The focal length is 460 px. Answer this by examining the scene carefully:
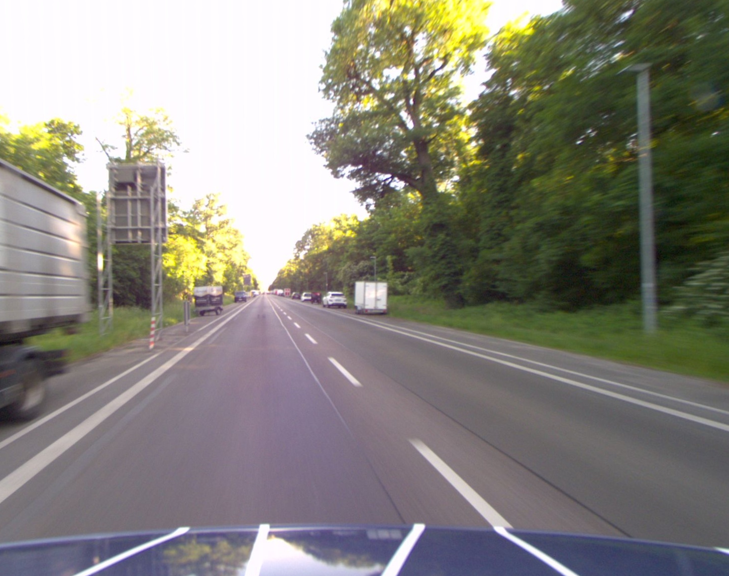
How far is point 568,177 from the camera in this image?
22273mm

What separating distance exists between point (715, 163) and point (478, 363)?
1148 cm

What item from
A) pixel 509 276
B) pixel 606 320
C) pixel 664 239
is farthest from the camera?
pixel 509 276

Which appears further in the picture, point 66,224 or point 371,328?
point 371,328

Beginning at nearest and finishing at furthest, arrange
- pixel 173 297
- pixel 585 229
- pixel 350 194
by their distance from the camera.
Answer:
1. pixel 585 229
2. pixel 350 194
3. pixel 173 297

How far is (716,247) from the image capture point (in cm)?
1798

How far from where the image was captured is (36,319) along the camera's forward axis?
5.33 meters

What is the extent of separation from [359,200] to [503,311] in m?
13.6

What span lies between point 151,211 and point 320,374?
8908 millimetres

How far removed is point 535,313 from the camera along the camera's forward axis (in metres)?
24.2

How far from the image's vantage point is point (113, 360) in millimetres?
10950

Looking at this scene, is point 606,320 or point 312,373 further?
point 606,320

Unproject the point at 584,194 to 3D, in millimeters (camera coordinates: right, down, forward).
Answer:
(7707, -3425, 19201)

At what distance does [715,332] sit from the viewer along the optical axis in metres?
15.7

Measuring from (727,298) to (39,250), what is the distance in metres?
18.0

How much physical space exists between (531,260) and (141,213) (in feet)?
62.7

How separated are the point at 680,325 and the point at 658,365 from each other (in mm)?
6391

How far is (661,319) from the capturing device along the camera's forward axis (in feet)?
56.8

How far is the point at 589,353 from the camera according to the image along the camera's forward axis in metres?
13.5

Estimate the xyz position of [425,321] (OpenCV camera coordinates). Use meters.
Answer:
(2.82, 1.78, 25.01)

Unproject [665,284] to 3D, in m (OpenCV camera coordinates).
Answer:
(9.85, -0.09, 18.30)

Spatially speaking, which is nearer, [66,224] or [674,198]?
[66,224]

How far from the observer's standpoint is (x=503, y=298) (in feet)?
108
